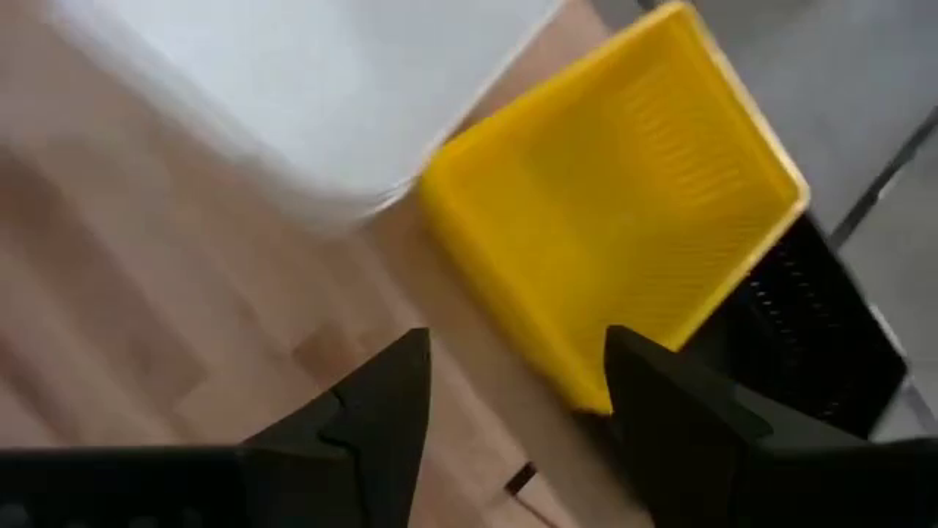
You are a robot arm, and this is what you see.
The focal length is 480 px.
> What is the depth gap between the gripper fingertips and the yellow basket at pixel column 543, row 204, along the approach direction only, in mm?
309 millimeters
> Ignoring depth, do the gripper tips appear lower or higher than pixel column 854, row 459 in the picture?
higher
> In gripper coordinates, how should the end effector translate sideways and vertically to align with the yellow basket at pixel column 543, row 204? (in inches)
1.7 inches to the right, 1.6 inches down
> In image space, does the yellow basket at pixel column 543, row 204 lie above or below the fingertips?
above
